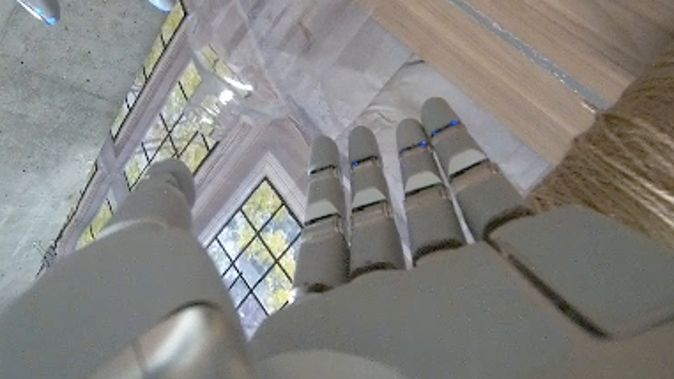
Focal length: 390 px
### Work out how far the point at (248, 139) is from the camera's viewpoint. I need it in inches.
It's about 26.6 in away.

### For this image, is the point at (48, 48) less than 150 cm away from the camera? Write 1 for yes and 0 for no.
1

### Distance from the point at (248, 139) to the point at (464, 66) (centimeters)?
I'd say 37.7 cm.

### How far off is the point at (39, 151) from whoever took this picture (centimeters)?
Its depth is about 91.0 cm.

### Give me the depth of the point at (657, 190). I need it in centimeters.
Around 13.8 cm.

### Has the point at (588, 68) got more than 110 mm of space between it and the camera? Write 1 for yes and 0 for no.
1

